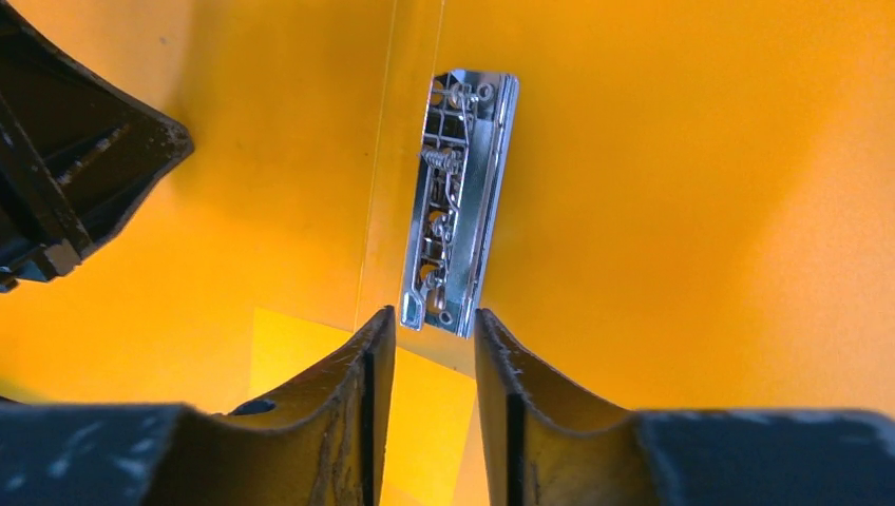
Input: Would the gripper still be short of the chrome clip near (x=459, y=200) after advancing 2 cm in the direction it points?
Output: yes
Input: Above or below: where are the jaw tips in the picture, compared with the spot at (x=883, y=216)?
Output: below
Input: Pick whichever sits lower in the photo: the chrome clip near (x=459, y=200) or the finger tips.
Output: the finger tips
